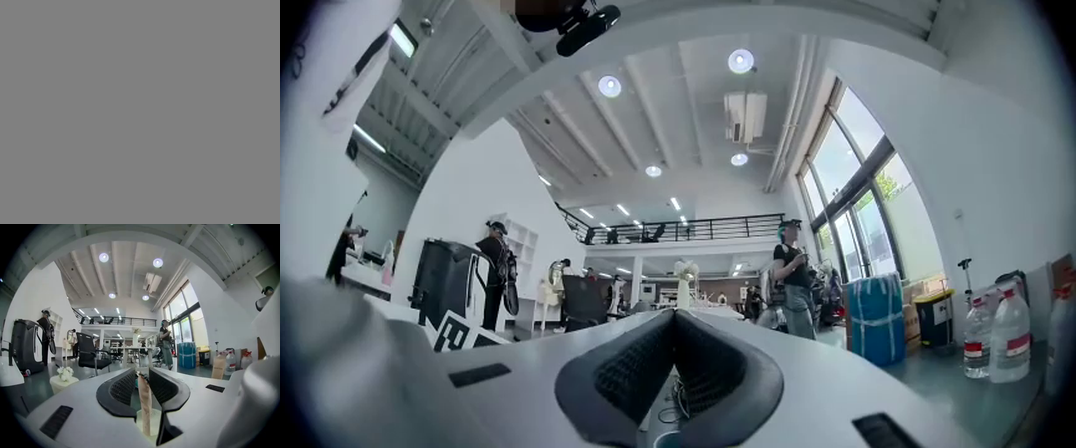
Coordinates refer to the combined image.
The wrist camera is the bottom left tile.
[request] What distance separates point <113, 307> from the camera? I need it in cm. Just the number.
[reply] 528.3
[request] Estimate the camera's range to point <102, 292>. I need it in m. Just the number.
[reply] 4.872
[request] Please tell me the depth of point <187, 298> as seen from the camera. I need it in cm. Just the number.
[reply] 291.2
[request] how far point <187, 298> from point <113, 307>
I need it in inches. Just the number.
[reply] 216.3
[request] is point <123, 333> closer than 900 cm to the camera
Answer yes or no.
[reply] yes
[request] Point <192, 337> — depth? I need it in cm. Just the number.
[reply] 275.8
